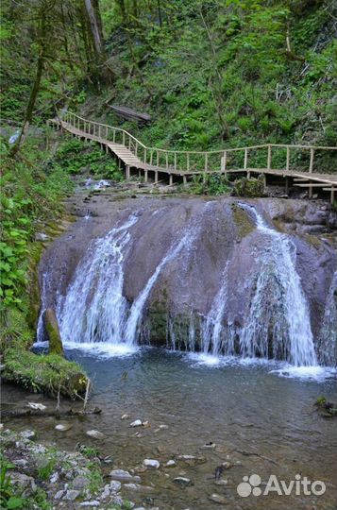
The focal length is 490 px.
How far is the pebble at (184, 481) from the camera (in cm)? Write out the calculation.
Opposite edges: (173, 478), (192, 483)
Actual size: about 20.8 cm
Size in the image = sqrt((192 - 173)^2 + (483 - 478)^2) = 20 px
Depth = focal length * actual size / size in the image = 490 * 20.8 / 20 = 509.6 cm
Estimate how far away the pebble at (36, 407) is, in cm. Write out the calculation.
Opposite edges: (26, 405), (46, 408)
Actual size: about 29.4 cm
Size in the image = sqrt((46 - 26)^2 + (408 - 405)^2) = 20 px
Depth = focal length * actual size / size in the image = 490 * 29.4 / 20 = 720.3 cm
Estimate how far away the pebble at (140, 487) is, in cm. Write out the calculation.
Opposite edges: (123, 484), (152, 490)
Actual size: about 30.2 cm
Size in the image = sqrt((152 - 123)^2 + (490 - 484)^2) = 30 px
Depth = focal length * actual size / size in the image = 490 * 30.2 / 30 = 493.3 cm
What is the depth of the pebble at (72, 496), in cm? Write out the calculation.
Opposite edges: (64, 495), (79, 495)
Actual size: about 13.9 cm
Size in the image = 79 - 64 = 15 px
Depth = focal length * actual size / size in the image = 490 * 13.9 / 15 = 454.1 cm
